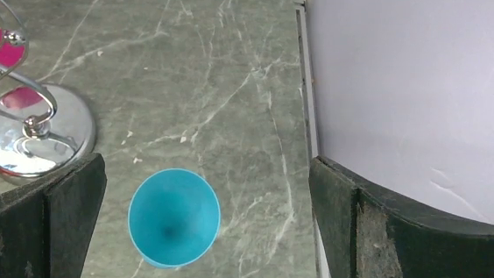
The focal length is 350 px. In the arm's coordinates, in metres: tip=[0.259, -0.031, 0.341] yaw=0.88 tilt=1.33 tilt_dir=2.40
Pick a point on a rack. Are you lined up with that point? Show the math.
Rack: at (30, 139)
Spot straight below the gripper: (174, 235)
Error right in the picture ≈ -0.192 m
Error up in the picture ≈ 0.118 m
Picture right, in the arm's axes = (cos(yaw), sin(yaw)) = (cos(0.88), sin(0.88)) = (0.637, 0.771)
Picture up, in the arm's axes = (-sin(yaw), cos(yaw)) = (-0.771, 0.637)
Move = error right × picture right + error up × picture up = -0.192 × (0.637, 0.771) + 0.118 × (-0.771, 0.637) = (-0.213, -0.073) m
Target = tip + move = (0.259, -0.031) + (-0.213, -0.073) = (0.046, -0.104) m
Distance to move = √((-0.213)² + (-0.073)²) = 0.225 m
Lined up (within 0.02 m)? 0.225 ≥ 0.02, so no
